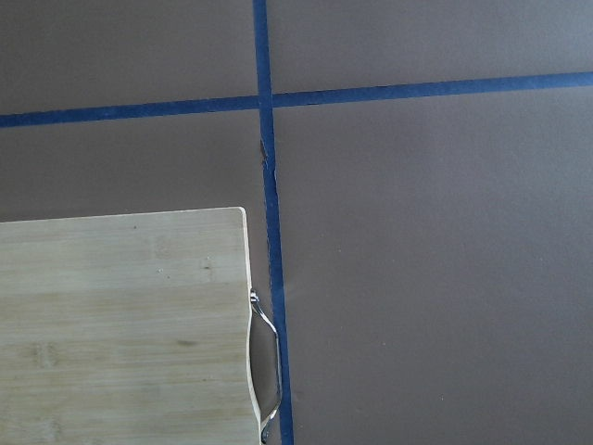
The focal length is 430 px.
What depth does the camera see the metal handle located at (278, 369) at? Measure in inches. 13.2in
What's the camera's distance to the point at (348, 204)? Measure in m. 0.331m
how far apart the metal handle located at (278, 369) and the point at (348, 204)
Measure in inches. 5.5in
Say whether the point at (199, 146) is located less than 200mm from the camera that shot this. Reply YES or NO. NO
